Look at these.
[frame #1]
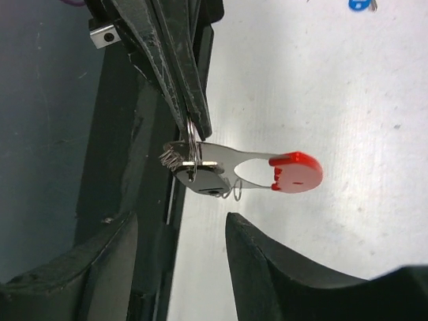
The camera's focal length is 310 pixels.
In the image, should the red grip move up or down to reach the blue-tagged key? up
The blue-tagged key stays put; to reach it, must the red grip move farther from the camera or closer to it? farther
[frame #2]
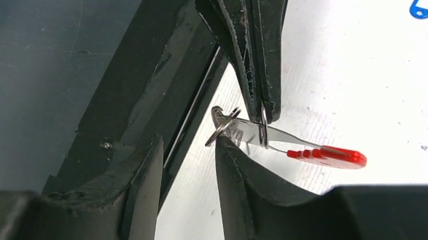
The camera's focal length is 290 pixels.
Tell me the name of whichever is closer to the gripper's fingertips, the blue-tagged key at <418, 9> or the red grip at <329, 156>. red grip
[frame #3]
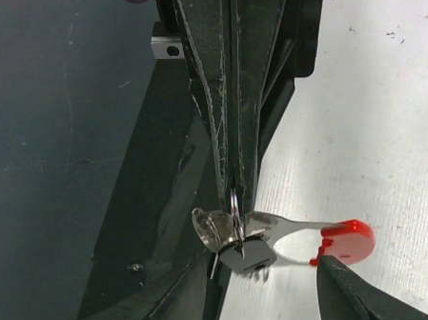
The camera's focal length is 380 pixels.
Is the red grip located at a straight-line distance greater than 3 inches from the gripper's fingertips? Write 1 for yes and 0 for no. 0
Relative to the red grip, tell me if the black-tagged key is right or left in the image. left
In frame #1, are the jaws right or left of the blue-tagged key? left
